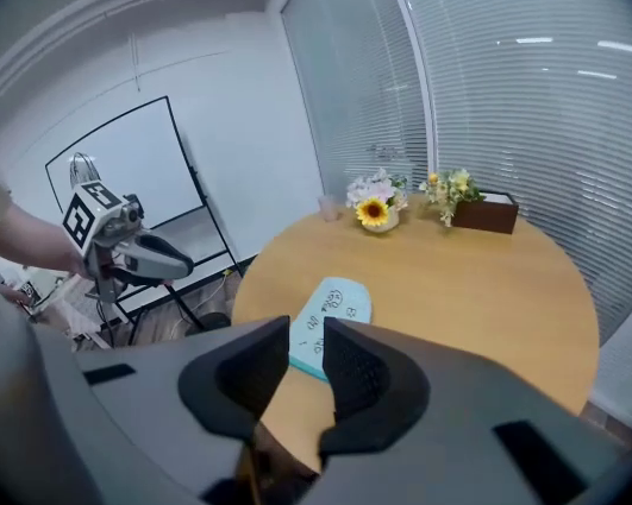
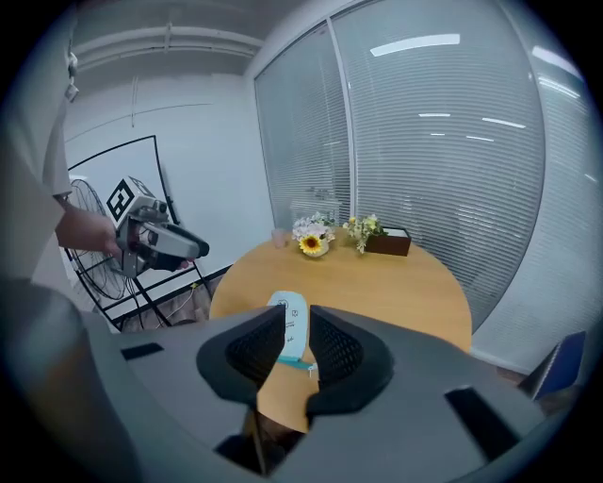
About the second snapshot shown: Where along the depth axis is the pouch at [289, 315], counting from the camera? 35.7 cm
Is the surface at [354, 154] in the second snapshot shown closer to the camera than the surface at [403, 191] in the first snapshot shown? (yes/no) No
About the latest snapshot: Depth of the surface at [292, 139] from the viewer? 116.4 cm
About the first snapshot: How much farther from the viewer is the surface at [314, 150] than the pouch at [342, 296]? 127.4 cm
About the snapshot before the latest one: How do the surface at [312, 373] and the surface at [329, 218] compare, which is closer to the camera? The surface at [312, 373]
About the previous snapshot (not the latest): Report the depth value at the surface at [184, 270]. 20.7 cm
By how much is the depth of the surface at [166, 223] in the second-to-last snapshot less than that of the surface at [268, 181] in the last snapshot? 38.8 cm
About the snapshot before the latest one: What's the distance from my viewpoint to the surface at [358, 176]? 127.9 cm
